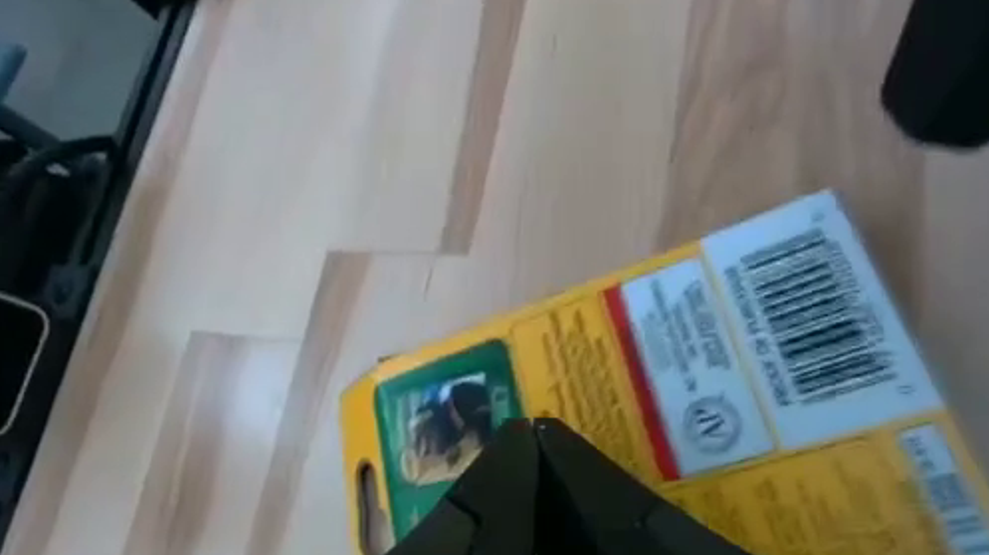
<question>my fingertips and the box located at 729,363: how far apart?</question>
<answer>0.036m</answer>
